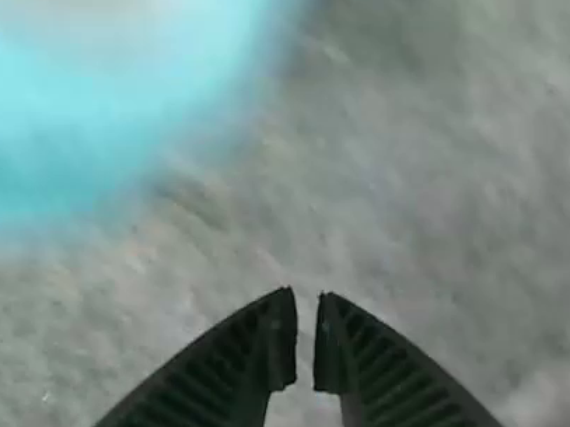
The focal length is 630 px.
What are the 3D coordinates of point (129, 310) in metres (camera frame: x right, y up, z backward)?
(-0.048, -0.030, -0.202)

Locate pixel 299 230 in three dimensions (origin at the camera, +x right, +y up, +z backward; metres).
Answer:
(0.005, -0.005, -0.204)

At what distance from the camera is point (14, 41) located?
0.193 m

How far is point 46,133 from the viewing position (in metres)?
0.196

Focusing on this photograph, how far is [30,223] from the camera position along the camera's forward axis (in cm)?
19.8

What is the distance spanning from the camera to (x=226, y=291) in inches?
8.03

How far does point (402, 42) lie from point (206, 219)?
0.276 feet

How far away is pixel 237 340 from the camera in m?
0.117

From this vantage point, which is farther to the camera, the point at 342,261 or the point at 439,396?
the point at 342,261

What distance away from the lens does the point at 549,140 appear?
0.208 m

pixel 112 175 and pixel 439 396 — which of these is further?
pixel 112 175

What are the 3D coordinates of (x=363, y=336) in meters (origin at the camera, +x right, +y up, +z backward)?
(0.014, -0.023, -0.117)

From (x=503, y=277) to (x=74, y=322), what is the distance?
138mm

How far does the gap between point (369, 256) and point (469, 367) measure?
2.03 inches

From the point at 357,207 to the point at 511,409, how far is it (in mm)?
88

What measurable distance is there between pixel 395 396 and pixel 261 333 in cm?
2.9

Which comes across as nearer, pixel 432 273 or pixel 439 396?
pixel 439 396

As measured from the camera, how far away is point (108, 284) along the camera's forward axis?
7.92 inches

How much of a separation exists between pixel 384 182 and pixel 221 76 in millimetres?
62

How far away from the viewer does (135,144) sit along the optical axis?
0.198 m

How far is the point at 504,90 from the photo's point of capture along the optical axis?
0.205 meters
